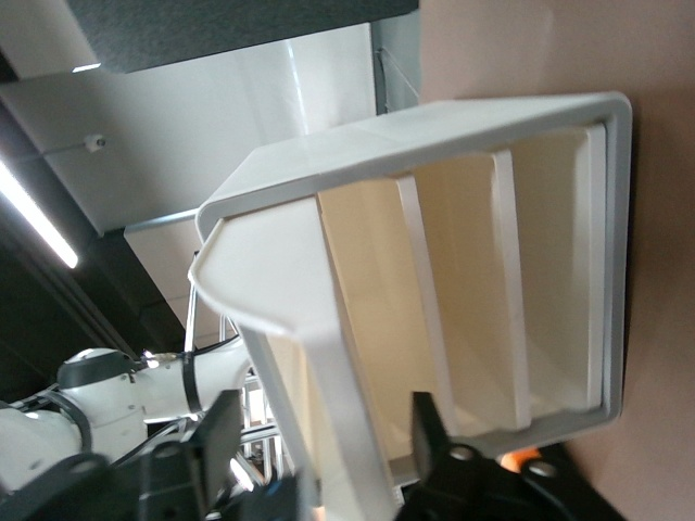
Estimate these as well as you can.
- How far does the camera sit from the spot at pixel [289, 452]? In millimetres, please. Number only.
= 347
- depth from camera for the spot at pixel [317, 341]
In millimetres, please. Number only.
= 173
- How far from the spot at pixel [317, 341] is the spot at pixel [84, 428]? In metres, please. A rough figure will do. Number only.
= 0.44
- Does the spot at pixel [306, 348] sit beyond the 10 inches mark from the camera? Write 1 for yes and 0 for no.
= 0
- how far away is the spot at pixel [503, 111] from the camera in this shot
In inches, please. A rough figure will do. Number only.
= 13
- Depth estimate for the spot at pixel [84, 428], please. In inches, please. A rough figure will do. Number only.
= 18
